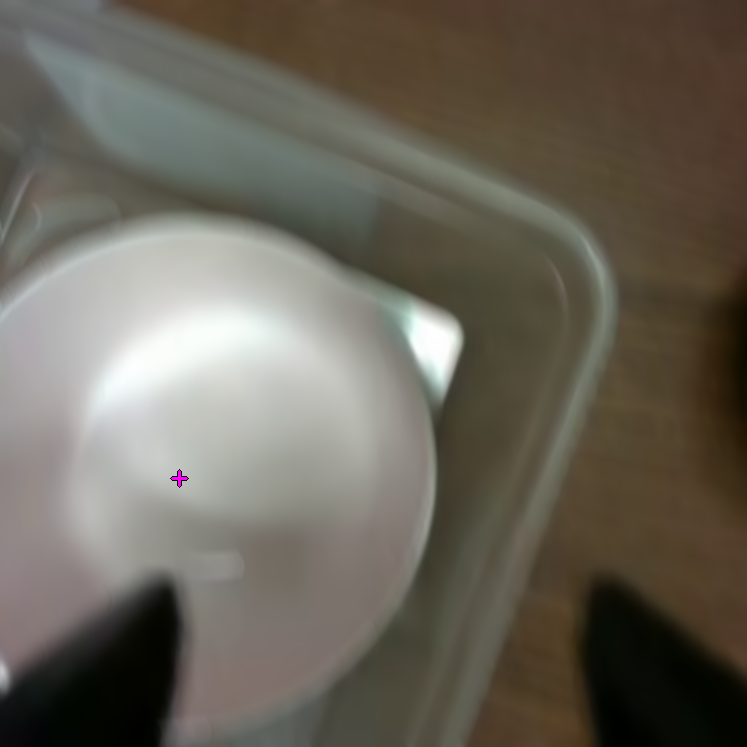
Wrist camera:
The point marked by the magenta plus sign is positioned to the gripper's left.
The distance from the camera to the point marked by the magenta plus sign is 174 millimetres.
